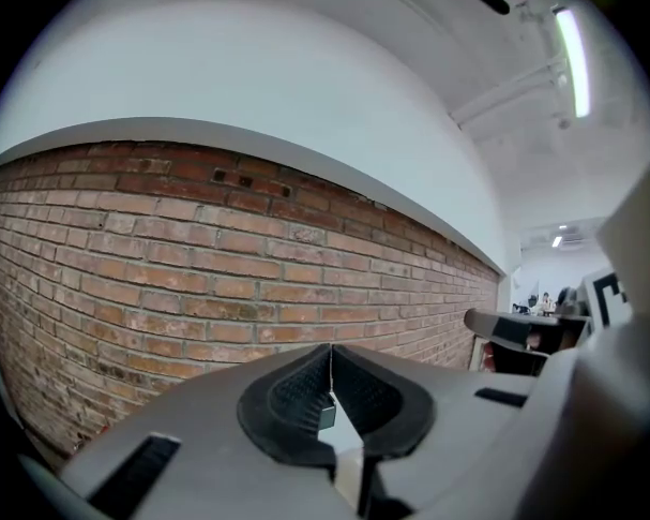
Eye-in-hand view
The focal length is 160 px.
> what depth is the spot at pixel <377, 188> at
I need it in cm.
Roughly 47.1 cm.
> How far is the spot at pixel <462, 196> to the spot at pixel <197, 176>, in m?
Roughly 1.237 m.
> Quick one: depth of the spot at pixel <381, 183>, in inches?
Roughly 17.6 in.
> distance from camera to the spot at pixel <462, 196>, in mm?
Roughly 755 mm.
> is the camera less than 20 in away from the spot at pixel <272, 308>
Yep.
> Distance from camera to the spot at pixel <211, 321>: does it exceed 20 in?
Nope.
